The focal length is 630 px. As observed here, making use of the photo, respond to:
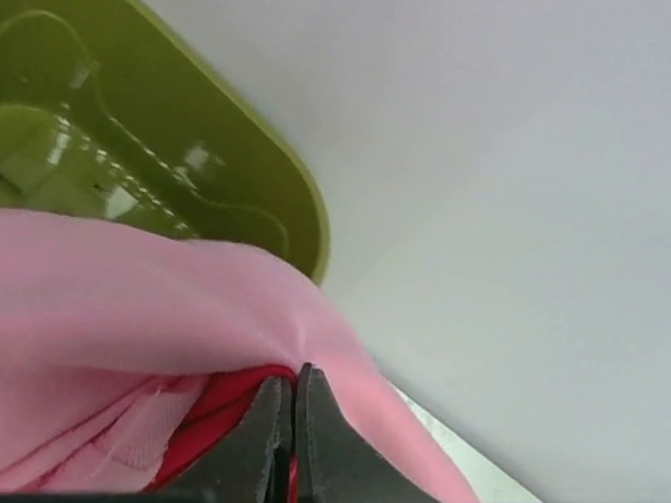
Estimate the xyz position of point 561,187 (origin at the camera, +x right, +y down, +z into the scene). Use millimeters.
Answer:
(136, -38, 388)

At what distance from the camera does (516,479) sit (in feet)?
2.29

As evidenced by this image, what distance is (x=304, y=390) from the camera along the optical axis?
122 millimetres

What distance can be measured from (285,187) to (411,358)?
244 millimetres

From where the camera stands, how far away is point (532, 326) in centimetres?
49.7

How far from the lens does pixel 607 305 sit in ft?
1.47

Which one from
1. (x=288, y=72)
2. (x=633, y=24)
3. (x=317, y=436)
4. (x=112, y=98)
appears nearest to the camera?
(x=317, y=436)

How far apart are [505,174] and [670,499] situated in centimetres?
42.7

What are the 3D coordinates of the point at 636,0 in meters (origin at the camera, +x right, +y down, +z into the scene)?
(0.135, -0.112, 0.296)

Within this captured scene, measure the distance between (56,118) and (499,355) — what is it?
41.4cm

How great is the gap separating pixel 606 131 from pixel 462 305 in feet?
0.66

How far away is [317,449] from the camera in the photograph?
9.1cm

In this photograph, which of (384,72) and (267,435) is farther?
(384,72)

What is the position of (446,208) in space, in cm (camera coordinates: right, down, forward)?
(7.6, -2.9, 43.8)

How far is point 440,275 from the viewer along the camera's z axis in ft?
1.62

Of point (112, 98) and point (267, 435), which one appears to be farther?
point (112, 98)

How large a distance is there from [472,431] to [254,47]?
18.18 inches

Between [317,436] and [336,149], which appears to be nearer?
[317,436]

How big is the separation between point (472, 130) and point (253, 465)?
1.073ft

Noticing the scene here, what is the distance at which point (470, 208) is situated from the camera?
429 mm

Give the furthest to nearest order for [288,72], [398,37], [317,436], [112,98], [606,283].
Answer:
[112,98] → [606,283] → [288,72] → [398,37] → [317,436]

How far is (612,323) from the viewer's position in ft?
1.51

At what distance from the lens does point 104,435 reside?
17.0 cm
